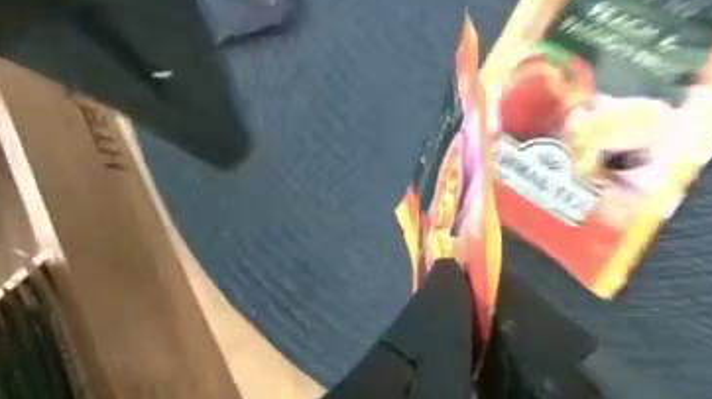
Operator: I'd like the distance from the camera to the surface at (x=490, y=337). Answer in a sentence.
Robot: The surface at (x=490, y=337) sits 8.4 centimetres from the camera.
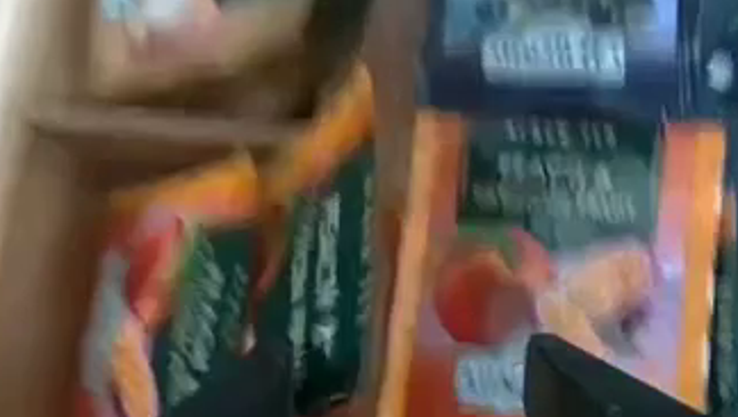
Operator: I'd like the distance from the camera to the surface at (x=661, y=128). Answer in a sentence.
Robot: The surface at (x=661, y=128) sits 16.7 centimetres from the camera.
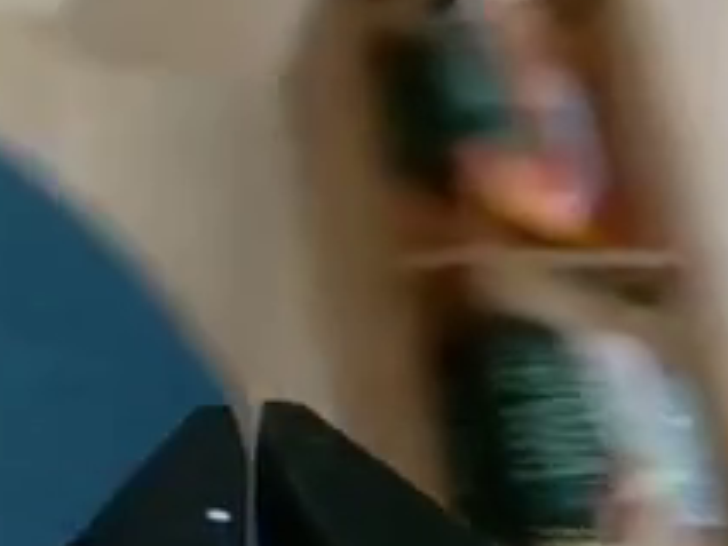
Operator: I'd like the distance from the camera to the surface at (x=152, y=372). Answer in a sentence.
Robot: The surface at (x=152, y=372) sits 26.1 centimetres from the camera.
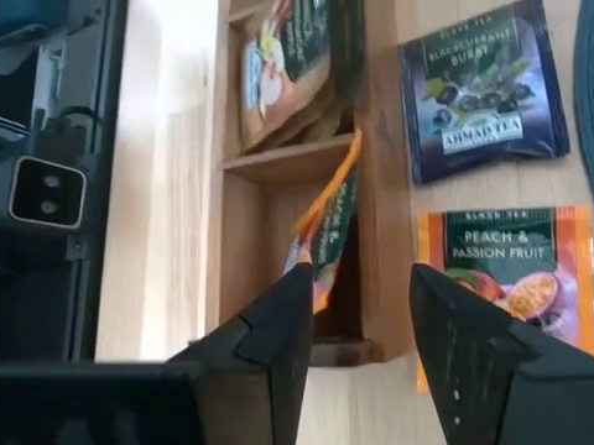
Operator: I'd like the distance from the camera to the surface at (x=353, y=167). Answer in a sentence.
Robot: The surface at (x=353, y=167) sits 14.7 centimetres from the camera.
